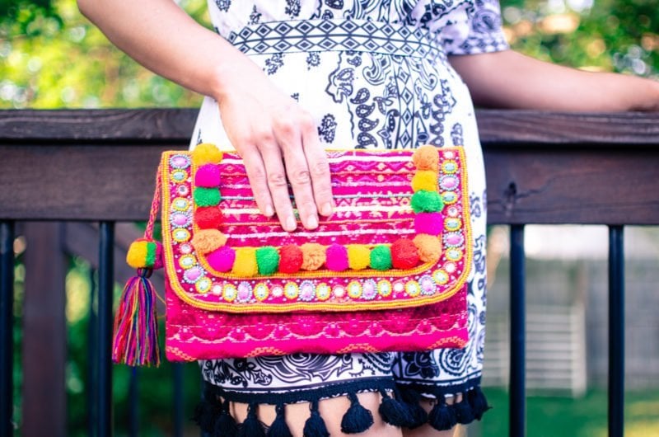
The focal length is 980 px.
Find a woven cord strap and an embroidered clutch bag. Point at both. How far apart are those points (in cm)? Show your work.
Woven cord strap: at (154, 205), depth ≈ 94.4 cm
Embroidered clutch bag: at (303, 270), depth ≈ 89.7 cm
Gap in the image plane ≈ 15.7 cm
Depth gap = 94.4 - 89.7 = 4.7 cm
Straight-line distance = √(gap in the image plane² + depth gap²) = √(15.7² + 4.7²) = 16.4 cm
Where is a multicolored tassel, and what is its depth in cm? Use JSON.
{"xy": [137, 324], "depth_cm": 94.4}
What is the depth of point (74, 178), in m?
1.179
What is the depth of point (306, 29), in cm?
95.4
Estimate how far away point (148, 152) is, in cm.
117.8
